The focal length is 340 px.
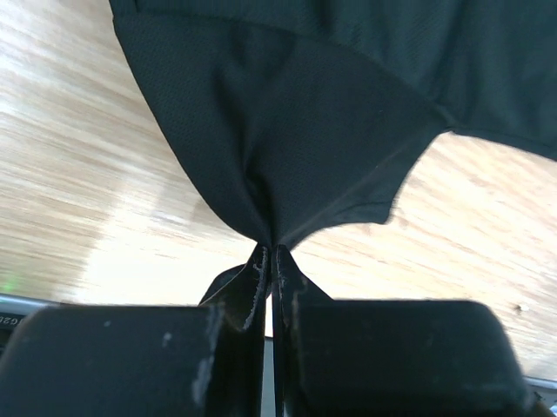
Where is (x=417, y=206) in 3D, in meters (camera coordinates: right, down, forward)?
(0.096, -0.003, 0.237)

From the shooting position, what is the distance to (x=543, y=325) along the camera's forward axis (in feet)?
1.28

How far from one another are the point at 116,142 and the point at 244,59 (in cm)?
7.2

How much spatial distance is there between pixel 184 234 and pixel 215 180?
51 mm

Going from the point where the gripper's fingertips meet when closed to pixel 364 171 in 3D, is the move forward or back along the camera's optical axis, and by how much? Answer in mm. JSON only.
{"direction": "forward", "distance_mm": 37}

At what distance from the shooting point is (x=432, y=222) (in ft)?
0.82

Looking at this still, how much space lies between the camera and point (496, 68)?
0.620 feet

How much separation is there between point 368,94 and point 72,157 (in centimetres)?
14.3

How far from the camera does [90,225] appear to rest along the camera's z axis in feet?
0.58

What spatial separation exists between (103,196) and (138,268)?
0.05m

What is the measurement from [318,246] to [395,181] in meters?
0.07

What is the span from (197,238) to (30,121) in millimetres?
97

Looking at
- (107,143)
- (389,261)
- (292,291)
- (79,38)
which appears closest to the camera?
(292,291)

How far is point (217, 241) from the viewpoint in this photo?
20.4 cm

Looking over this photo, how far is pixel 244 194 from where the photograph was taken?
0.540 ft

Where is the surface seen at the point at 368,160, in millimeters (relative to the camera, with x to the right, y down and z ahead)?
(48, -27, 184)

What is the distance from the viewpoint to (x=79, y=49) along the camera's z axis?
0.451 feet

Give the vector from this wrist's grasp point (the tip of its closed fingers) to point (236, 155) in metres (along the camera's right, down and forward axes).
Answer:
(-0.016, -0.043, 0.008)

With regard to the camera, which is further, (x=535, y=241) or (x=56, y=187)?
(x=535, y=241)

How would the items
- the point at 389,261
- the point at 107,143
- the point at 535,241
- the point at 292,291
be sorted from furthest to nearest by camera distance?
the point at 535,241
the point at 389,261
the point at 107,143
the point at 292,291

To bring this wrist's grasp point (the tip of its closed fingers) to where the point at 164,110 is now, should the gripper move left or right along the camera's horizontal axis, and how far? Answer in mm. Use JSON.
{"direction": "left", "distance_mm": 46}

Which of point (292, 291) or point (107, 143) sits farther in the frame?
point (107, 143)

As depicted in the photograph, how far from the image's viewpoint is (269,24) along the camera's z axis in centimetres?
13.9

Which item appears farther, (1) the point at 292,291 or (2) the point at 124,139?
(2) the point at 124,139

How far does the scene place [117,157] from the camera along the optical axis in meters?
0.16

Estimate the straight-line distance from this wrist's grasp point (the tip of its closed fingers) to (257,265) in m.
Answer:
0.03

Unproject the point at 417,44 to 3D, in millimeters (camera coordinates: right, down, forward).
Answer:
(65, -79, 161)
